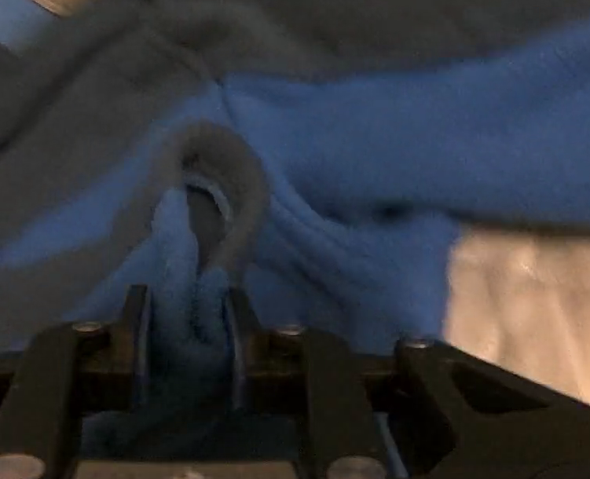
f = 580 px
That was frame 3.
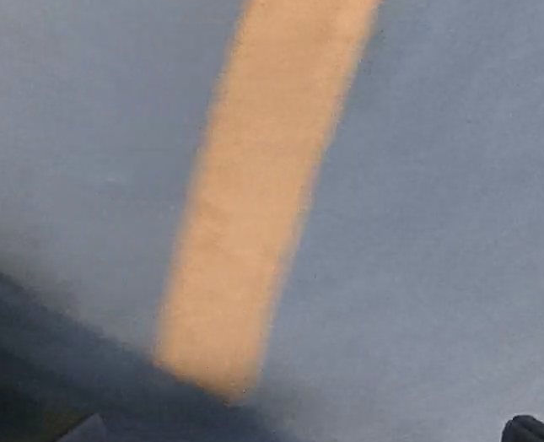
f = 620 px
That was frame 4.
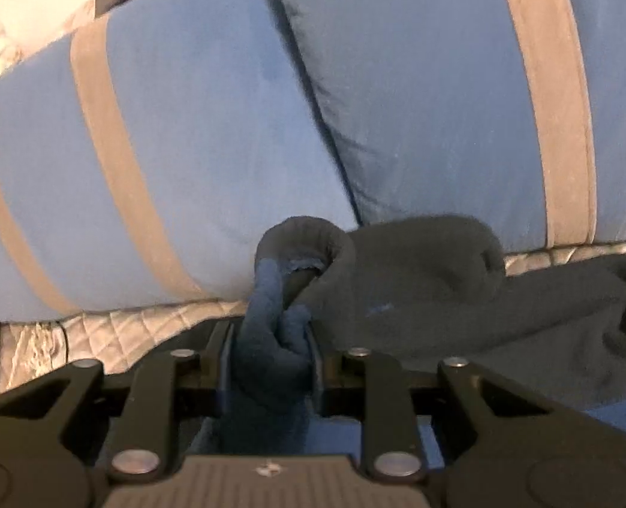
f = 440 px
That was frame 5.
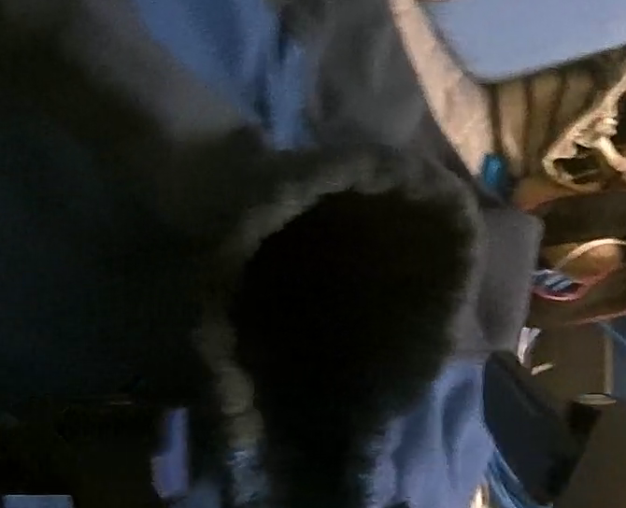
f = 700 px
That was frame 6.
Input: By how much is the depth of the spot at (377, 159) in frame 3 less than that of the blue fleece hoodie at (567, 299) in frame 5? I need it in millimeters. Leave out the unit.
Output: 99
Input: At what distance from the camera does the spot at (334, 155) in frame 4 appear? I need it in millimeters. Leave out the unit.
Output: 224
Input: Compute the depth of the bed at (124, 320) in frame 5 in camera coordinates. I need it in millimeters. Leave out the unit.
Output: 527
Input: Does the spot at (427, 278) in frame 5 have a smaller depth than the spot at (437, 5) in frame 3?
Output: No.
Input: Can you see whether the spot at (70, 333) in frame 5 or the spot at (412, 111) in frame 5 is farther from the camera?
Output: spot at (70, 333) in frame 5
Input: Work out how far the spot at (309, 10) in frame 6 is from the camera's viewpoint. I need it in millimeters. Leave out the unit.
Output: 333
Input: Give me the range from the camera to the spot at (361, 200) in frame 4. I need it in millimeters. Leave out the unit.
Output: 225
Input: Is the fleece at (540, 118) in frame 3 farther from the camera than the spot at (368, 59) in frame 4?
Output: No.
